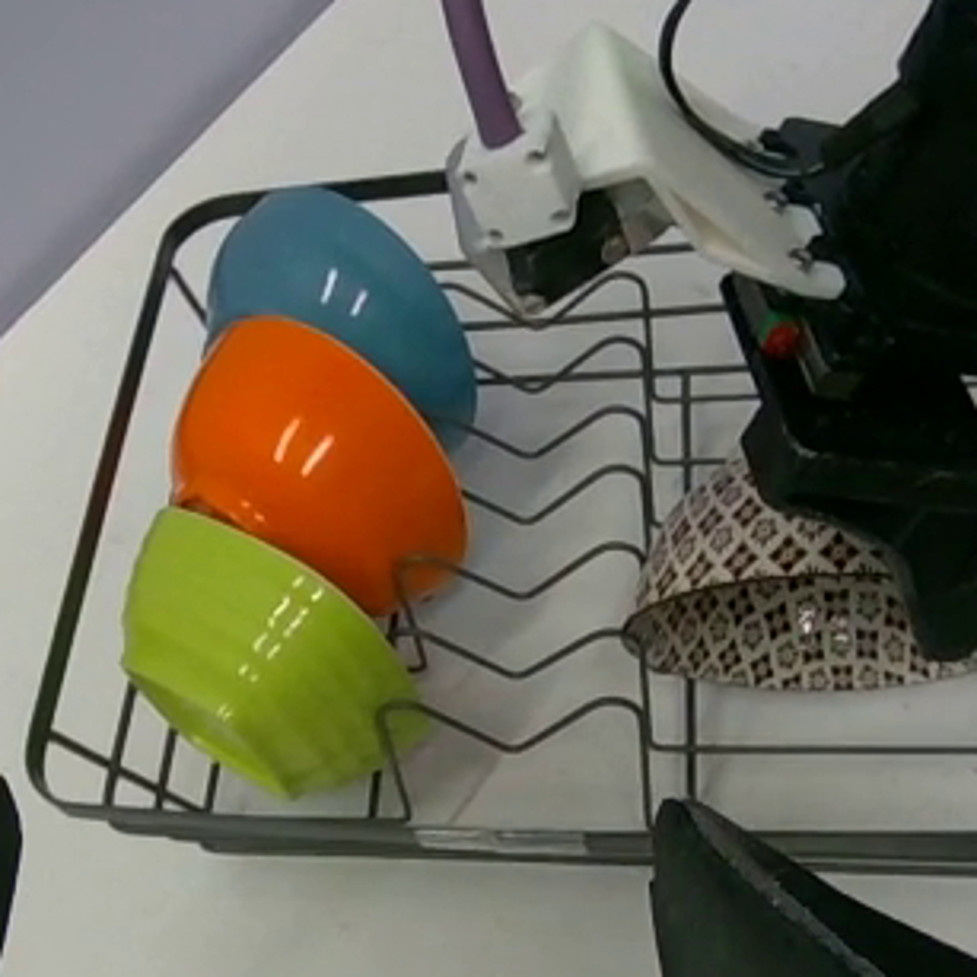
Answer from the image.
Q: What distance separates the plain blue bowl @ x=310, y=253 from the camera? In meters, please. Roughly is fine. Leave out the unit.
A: 0.42
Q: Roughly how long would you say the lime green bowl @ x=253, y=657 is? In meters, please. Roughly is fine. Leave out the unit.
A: 0.10
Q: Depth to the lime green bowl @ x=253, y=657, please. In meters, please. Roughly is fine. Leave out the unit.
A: 0.37
